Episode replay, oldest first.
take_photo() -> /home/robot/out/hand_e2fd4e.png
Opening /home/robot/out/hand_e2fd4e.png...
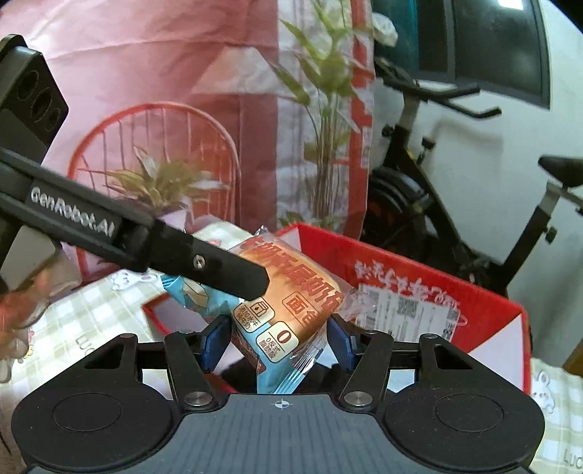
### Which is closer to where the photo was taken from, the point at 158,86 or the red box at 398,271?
the red box at 398,271

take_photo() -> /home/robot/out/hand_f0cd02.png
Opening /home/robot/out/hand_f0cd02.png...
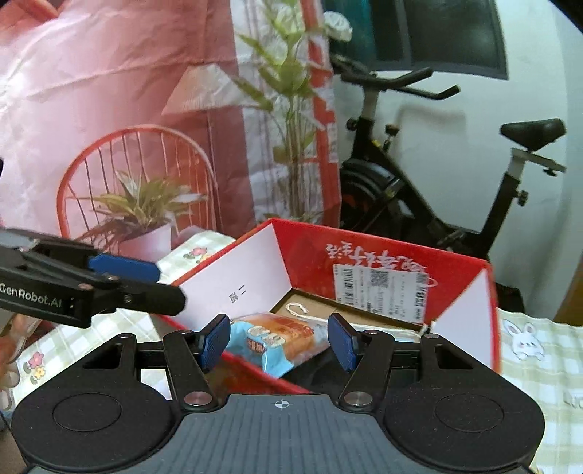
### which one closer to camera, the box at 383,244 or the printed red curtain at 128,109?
the box

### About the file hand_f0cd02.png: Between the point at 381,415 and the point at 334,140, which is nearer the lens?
the point at 381,415

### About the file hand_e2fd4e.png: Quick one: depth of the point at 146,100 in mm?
444mm

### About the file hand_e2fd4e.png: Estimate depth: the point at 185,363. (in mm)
73mm

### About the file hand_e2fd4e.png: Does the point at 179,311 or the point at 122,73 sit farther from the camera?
the point at 122,73

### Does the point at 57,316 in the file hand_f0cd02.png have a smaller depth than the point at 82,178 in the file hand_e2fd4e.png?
yes

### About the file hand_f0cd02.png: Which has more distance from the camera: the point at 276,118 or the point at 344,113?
the point at 344,113

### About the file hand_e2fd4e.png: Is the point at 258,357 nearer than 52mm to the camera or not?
no

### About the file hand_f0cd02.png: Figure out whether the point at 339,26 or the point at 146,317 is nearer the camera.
the point at 146,317

